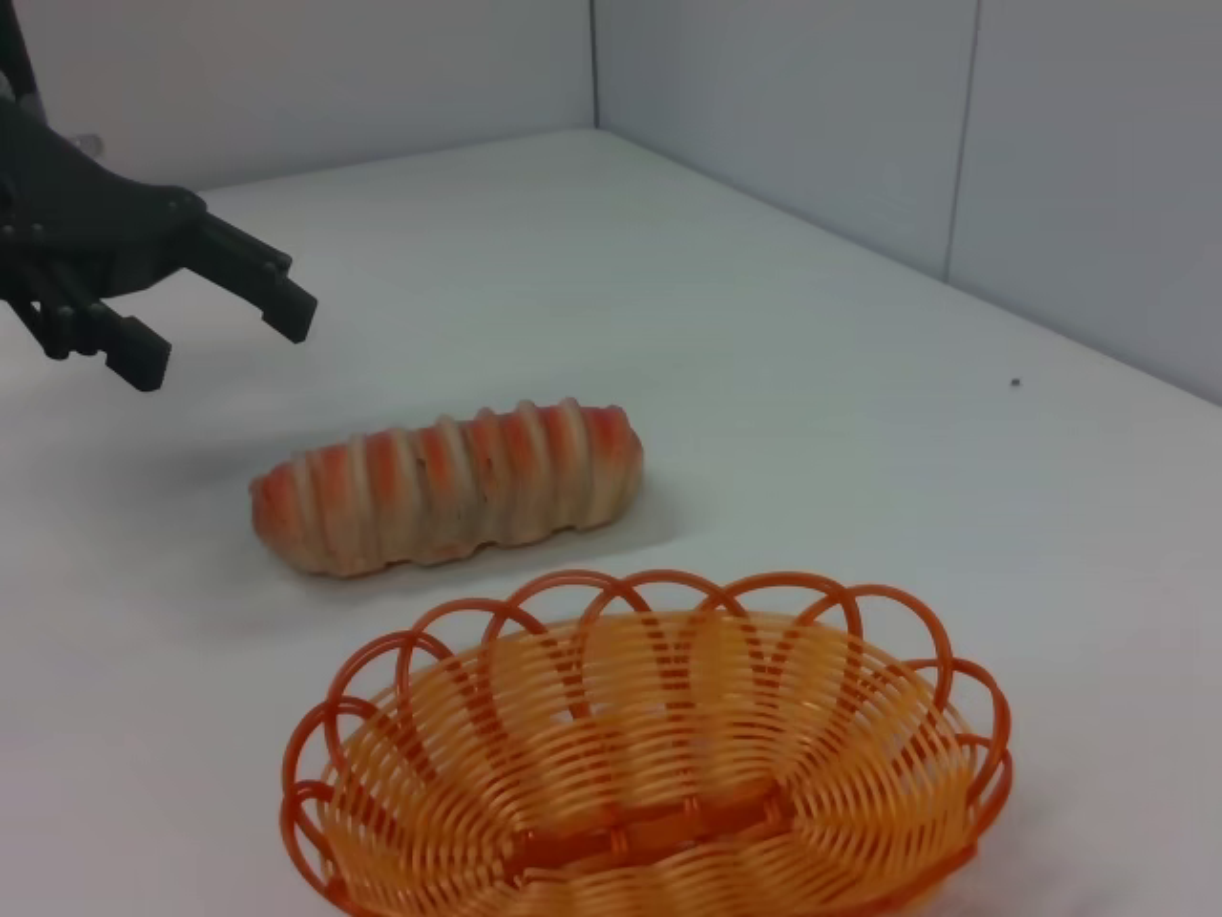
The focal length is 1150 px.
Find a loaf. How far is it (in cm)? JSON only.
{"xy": [354, 507], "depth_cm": 40.7}
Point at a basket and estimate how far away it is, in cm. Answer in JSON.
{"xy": [715, 759], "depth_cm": 31.8}
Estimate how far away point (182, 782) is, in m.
0.338
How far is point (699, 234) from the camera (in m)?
0.739
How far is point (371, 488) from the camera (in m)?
0.411
